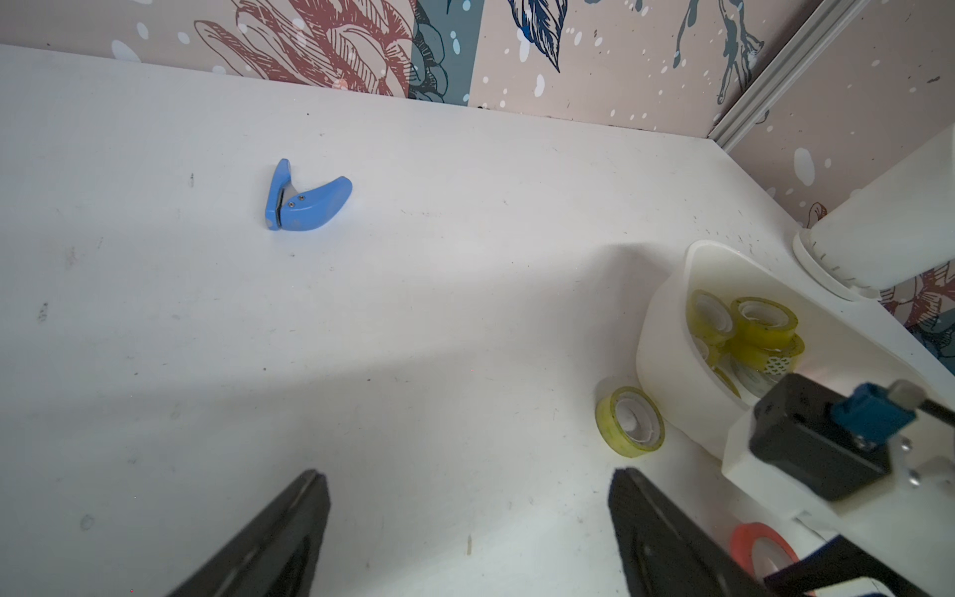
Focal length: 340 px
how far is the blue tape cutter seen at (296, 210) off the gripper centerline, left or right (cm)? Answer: Left 12.4 cm
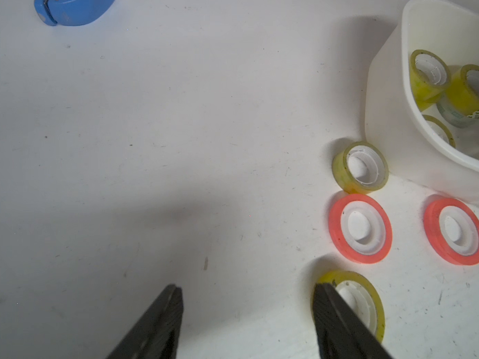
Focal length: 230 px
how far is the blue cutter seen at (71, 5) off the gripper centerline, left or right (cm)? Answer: Left 14.8 cm
